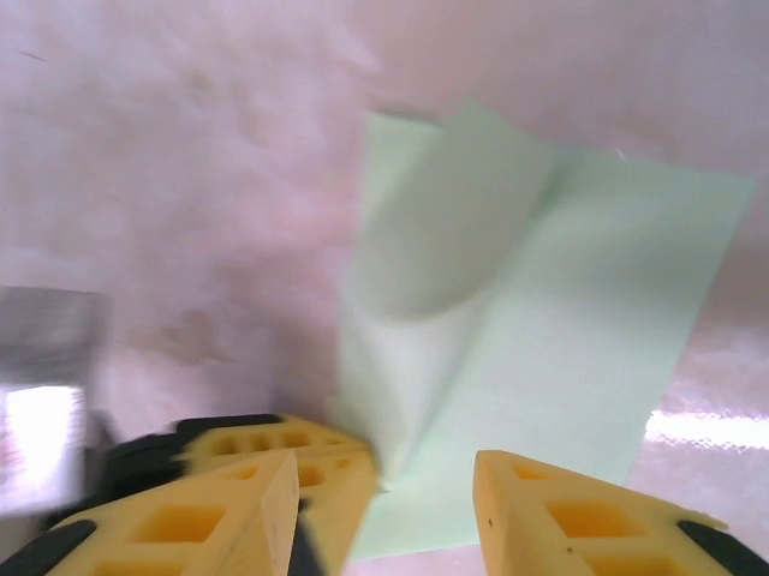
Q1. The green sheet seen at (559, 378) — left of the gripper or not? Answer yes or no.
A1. no

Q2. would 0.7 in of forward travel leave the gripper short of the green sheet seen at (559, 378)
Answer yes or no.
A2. yes

